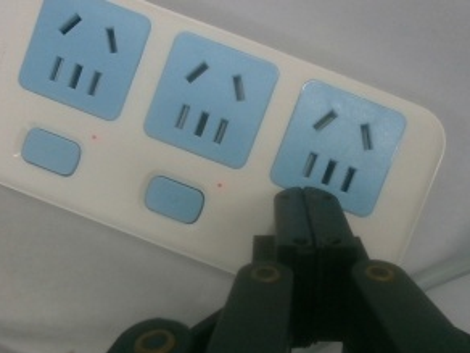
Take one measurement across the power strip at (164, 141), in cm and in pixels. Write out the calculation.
Actual size ≈ 6.8 cm
Endpoints: (130, 233), (208, 26)
Size in pixels = sqrt((208 - 130)^2 + (233 - 26)^2) = 221 px
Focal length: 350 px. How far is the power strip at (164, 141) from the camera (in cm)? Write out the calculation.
Distance = focal length * actual size / size in pixels = 350 * 6.8 / 221 = 10.8 cm
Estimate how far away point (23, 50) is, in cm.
10.7
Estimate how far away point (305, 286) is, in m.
0.08
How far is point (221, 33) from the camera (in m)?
0.11
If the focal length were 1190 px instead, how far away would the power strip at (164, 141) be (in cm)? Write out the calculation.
Distance = focal length * actual size / size in pixels = 1190 * 6.8 / 221 = 36.6 cm
